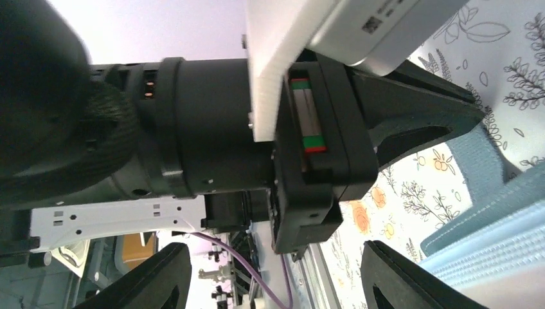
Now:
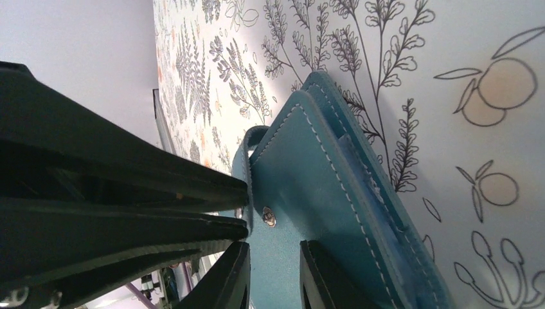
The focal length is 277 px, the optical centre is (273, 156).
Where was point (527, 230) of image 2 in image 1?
out of view
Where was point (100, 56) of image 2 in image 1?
[215, 43]
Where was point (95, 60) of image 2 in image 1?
[210, 47]
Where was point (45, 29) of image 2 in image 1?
[175, 19]
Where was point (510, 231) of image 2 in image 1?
out of view
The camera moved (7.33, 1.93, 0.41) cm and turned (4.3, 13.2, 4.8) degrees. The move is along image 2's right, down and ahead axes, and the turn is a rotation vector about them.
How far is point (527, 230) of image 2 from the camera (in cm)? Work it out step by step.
Match in image 1: out of view, so can't triangulate
Estimated depth ≈ 5.2 cm
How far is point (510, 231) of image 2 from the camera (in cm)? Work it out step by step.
Match in image 1: out of view, so can't triangulate
Estimated depth ≈ 5.4 cm
